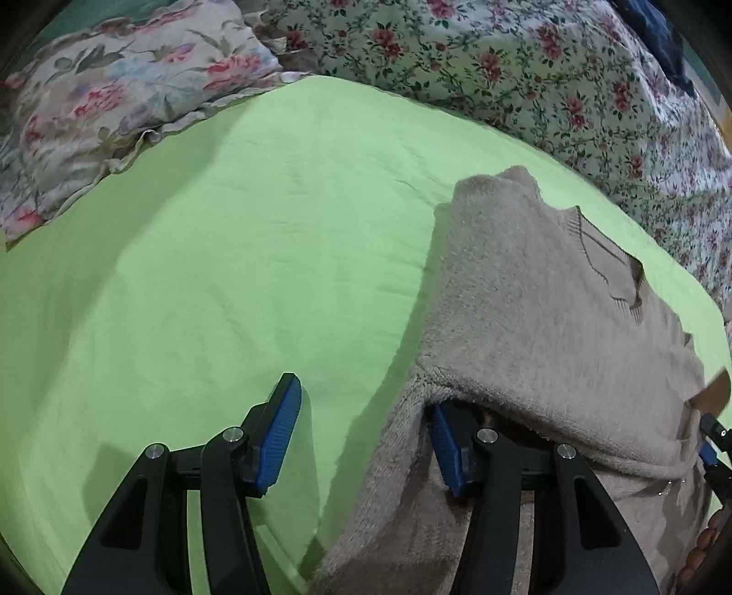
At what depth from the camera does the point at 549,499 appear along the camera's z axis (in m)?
0.053

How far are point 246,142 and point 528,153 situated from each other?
0.346 metres

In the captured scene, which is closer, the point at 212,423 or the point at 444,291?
the point at 212,423

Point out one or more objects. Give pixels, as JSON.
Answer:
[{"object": "beige sweater", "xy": [549, 298]}]

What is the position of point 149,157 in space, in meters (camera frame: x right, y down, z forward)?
(-0.215, -0.153, 0.196)

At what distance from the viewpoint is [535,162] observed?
0.928 feet

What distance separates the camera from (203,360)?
0.120 meters

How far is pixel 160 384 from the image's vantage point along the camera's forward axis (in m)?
0.109

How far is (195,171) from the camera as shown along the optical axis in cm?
19.2

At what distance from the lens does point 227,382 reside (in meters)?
0.117

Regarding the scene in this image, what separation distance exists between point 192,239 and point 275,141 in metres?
0.125

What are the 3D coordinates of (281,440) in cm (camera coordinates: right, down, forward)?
(-2.7, 4.5, 8.6)

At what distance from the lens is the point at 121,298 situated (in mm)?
126

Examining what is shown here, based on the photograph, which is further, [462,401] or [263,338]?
[263,338]

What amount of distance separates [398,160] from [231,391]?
220mm

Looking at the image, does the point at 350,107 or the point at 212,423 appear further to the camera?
the point at 350,107

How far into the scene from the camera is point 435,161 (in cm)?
23.4

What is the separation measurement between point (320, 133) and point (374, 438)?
0.251 meters
